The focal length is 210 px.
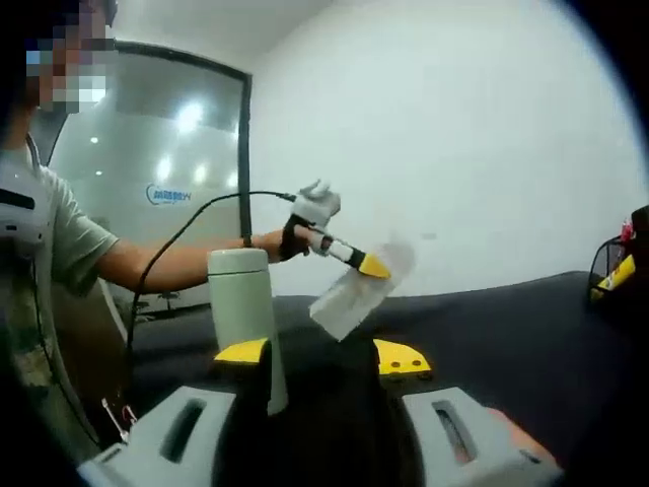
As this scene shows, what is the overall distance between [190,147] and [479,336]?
1301 mm

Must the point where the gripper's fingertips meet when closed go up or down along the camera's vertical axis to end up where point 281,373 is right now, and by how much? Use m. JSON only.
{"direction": "down", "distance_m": 0.071}

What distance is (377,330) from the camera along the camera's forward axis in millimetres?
375

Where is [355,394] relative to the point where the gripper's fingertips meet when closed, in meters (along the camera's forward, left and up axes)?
(0.057, -0.022, -0.104)

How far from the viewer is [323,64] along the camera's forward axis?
779 millimetres

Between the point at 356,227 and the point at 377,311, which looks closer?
the point at 377,311

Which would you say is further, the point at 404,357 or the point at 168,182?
the point at 168,182

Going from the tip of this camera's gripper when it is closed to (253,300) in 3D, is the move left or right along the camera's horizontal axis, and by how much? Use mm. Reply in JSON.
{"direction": "left", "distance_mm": 71}

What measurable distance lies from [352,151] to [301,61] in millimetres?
739

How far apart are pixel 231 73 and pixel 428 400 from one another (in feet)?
5.77

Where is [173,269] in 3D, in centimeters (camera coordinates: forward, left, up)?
(29.1, 24.9, -4.3)

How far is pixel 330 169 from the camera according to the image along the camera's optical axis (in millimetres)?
783

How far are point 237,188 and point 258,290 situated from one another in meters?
1.09

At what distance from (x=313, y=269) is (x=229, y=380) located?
78.4cm

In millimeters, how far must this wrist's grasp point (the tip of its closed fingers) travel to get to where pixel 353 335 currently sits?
273

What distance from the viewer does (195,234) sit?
89.7 cm

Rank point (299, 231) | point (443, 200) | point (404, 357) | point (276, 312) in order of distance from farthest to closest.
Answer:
point (276, 312), point (443, 200), point (299, 231), point (404, 357)

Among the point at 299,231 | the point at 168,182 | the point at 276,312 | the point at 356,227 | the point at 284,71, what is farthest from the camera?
the point at 284,71

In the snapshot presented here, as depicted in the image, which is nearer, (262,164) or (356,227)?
(356,227)

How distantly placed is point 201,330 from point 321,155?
0.74 metres

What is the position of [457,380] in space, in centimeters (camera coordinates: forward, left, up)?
(15.6, -13.9, -14.3)

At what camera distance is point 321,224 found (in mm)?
315

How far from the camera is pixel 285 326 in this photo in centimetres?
48.3

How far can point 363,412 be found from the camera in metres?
0.15

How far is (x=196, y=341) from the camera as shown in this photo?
0.37 metres

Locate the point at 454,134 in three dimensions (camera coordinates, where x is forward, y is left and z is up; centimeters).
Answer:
(49.8, -39.7, 33.1)

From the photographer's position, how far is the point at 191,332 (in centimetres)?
43.3
